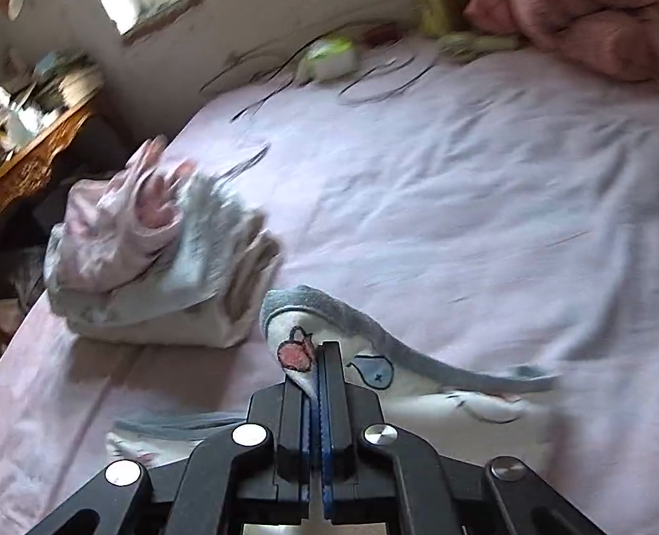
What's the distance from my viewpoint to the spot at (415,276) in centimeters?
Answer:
37.7
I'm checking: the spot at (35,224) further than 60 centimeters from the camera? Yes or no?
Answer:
Yes.
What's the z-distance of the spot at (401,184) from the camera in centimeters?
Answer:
48.6
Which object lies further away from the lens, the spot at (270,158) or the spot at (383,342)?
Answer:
spot at (270,158)
